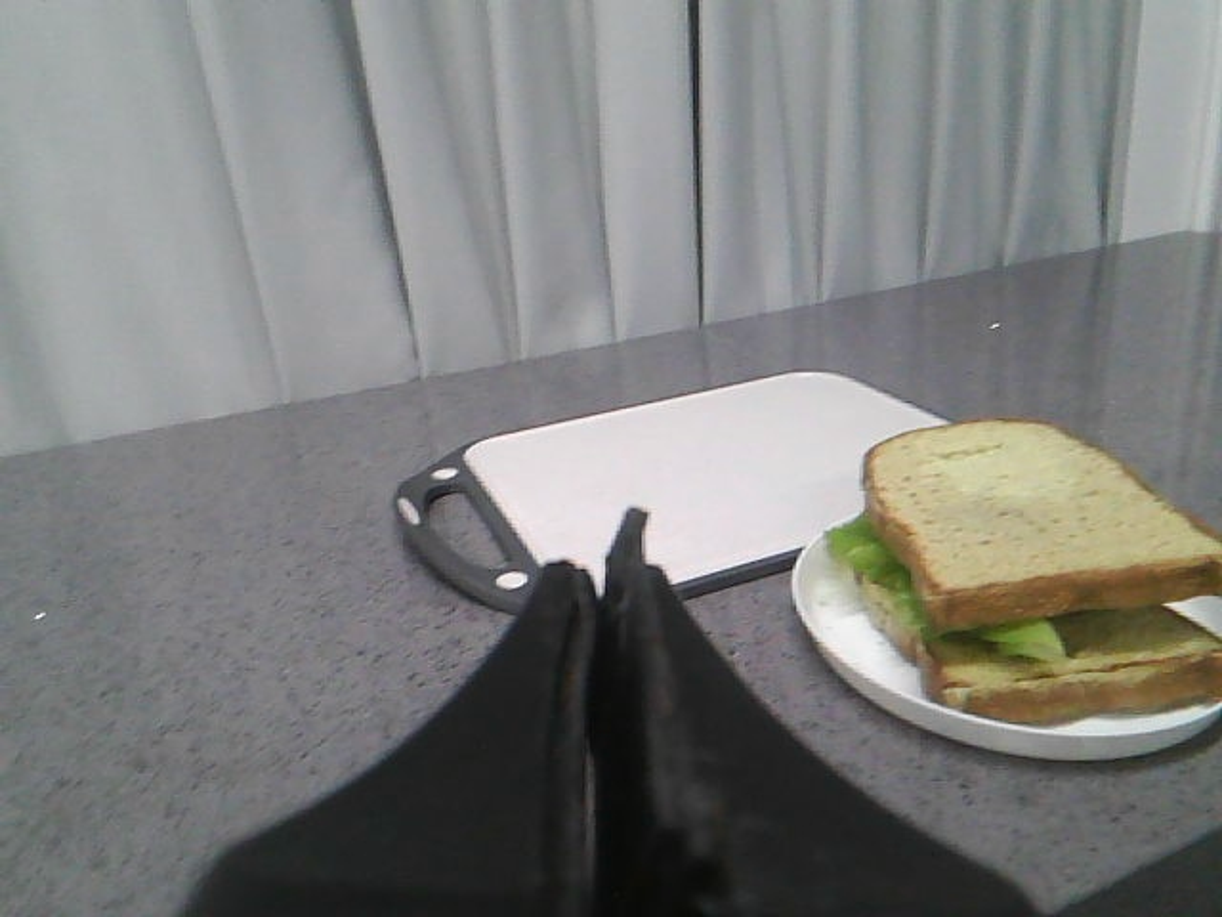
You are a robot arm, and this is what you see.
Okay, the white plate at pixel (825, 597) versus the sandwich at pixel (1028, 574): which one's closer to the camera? The sandwich.
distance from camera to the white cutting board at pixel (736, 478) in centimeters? 57.0 cm.
